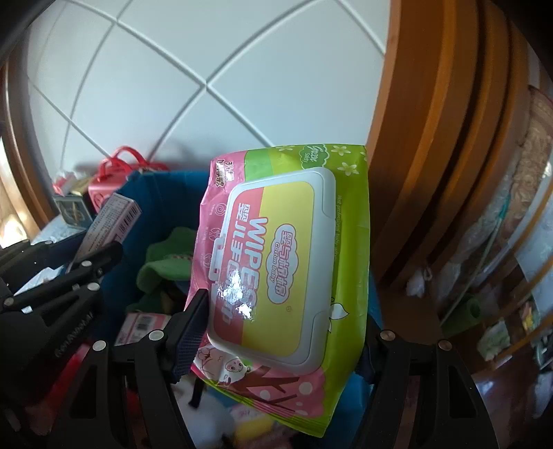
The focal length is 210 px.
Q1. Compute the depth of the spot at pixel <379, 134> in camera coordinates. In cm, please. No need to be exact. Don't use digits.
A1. forty centimetres

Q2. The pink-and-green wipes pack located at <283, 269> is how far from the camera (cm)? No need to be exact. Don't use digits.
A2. nine centimetres

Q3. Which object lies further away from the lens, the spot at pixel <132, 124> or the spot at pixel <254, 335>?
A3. the spot at pixel <132, 124>

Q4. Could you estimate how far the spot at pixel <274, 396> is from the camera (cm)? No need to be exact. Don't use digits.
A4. eight centimetres

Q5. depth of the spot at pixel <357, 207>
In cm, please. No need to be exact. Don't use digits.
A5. nine centimetres

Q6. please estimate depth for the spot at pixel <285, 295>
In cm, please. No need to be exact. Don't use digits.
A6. nine centimetres

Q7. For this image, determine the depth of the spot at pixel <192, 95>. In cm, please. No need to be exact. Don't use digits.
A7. forty-five centimetres

